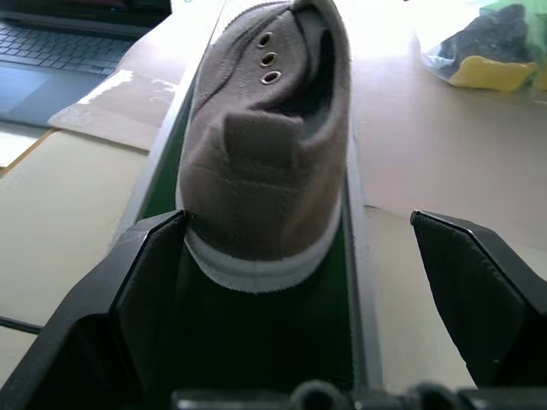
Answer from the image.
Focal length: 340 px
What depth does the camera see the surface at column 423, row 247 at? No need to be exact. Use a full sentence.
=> Along the camera's viewing axis, the surface at column 423, row 247 is 98 mm out.
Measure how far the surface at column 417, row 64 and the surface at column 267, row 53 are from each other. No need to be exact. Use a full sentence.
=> The segment joining the surface at column 417, row 64 and the surface at column 267, row 53 has a length of 291 mm.
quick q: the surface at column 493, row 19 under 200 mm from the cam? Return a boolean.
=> False
